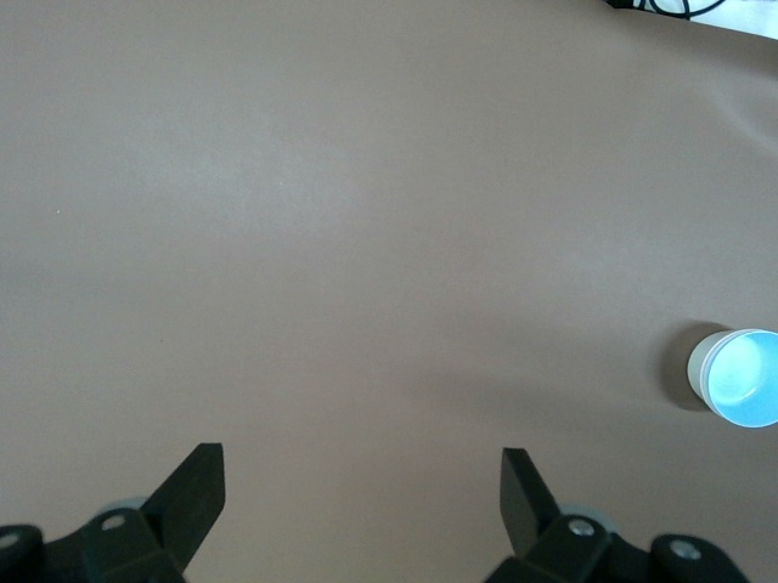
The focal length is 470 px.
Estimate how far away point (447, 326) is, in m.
0.60
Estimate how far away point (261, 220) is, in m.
0.59
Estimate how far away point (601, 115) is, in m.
0.58
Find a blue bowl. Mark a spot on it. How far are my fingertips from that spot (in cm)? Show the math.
Where the fingertips would meet: at (363, 474), depth ≈ 16.4 cm
Blue bowl: at (744, 381), depth ≈ 59.0 cm
Ahead = object depth − fingertip depth = 59.0 − 16.4 = 42.6 cm
Right of the fingertips ≈ 45.5 cm
Down from the fingertips ≈ 4.6 cm
Total distance = √(ahead² + right² + down²) = √(42.6² + 45.5² + 4.6²) = 62.5 cm
